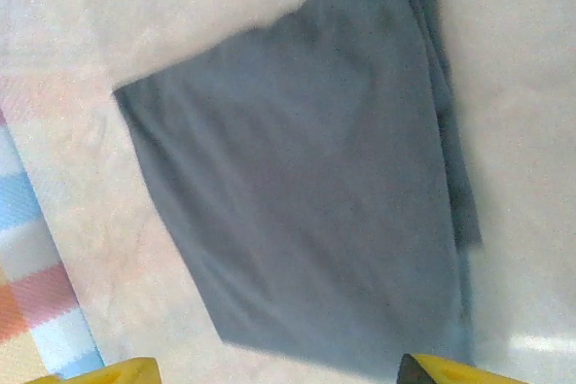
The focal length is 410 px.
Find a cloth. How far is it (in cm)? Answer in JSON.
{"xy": [288, 145], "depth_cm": 23.8}
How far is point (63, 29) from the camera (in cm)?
42.8
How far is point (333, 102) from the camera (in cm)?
21.2
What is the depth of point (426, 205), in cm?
20.1
